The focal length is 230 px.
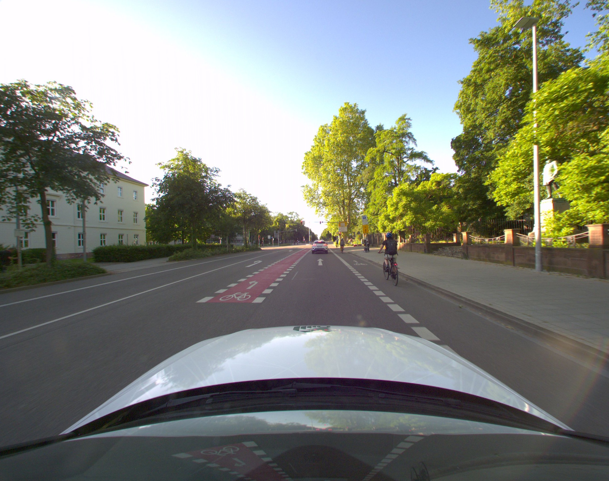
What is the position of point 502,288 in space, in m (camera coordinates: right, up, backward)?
(5.05, -1.27, -5.92)

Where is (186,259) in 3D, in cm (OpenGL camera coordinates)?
(-1240, -200, -2312)

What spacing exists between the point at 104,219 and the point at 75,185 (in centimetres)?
3390

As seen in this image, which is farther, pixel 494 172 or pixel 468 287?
pixel 494 172

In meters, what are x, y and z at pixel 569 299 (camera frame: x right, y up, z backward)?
(5.43, -1.24, -4.75)

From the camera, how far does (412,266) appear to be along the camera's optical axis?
35.1 ft

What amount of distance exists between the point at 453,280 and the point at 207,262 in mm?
16763

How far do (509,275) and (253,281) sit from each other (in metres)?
8.66

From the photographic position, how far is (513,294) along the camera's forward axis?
534 cm

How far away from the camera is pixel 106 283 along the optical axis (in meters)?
9.59

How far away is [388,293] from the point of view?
6287 millimetres

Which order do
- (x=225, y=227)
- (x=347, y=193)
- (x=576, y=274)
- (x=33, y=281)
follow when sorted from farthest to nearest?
(x=347, y=193) > (x=225, y=227) > (x=33, y=281) > (x=576, y=274)

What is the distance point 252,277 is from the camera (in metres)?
9.43

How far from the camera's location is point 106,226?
1433 inches

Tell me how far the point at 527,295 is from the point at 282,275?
7609 millimetres

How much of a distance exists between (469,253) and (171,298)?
45.5ft

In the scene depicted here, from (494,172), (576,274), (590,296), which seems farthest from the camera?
(494,172)

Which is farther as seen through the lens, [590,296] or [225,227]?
[225,227]

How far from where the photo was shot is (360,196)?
152ft

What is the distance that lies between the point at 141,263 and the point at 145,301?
757 inches

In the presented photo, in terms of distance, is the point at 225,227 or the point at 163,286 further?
the point at 225,227

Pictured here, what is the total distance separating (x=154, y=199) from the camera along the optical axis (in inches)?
864

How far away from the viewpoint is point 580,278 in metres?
6.40
